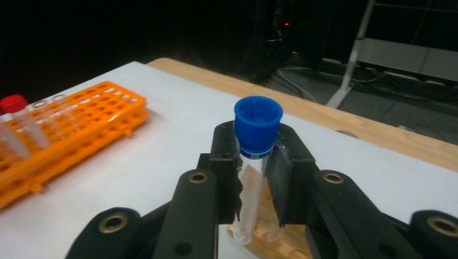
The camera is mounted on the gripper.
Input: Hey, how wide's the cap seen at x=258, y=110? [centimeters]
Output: 1.3 centimeters
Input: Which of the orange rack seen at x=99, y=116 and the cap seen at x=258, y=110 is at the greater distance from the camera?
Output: The orange rack
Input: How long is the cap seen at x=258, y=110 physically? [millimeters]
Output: 18 millimeters
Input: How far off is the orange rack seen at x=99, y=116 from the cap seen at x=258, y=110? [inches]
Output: 13.7 inches
